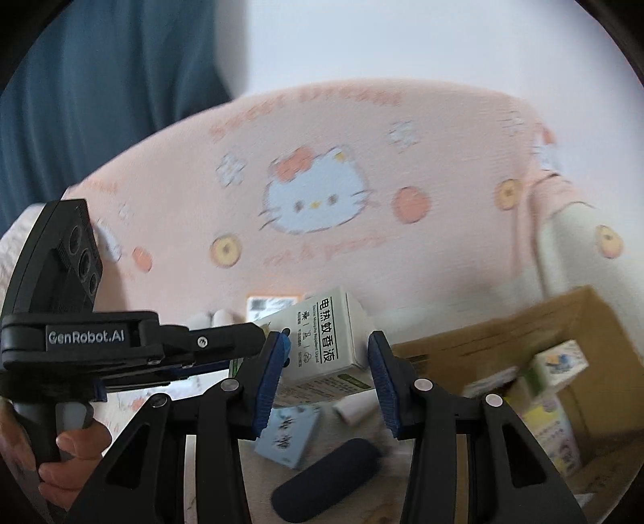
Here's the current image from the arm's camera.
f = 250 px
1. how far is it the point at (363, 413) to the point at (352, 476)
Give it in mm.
97 millimeters
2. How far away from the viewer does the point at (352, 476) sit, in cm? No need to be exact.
20 centimeters
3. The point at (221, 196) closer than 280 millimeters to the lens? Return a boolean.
False
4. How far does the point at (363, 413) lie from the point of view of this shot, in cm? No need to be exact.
29 centimeters
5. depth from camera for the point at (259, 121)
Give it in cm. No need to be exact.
35 centimeters
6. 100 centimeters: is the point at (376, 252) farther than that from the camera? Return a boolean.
False
